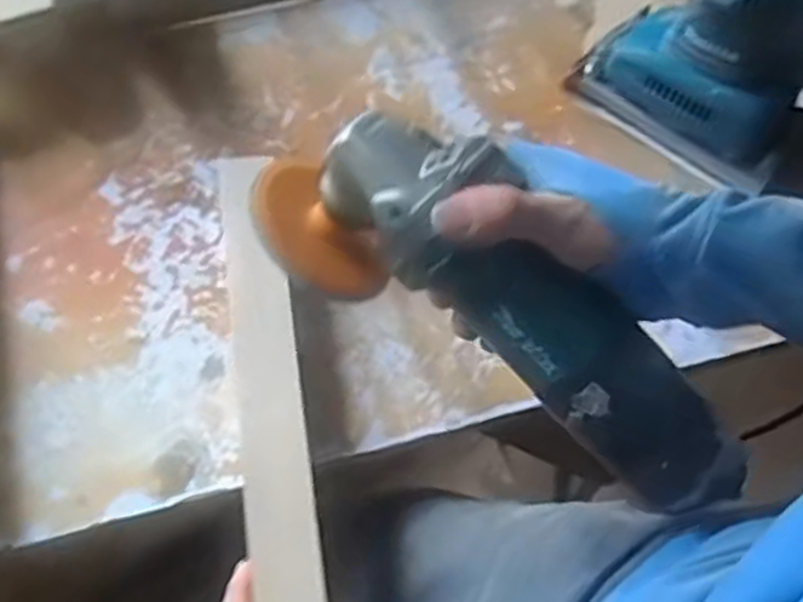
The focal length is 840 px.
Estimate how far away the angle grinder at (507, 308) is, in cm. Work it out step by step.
Edges: (262, 173), (744, 485)
True size ~ 29.4 cm
Size in pixels = sqrt((744 - 262)**2 + (485 - 173)**2) = 574 px
Depth = focal length * true size / size in pixels = 840 * 29.4 / 574 = 43.0 cm
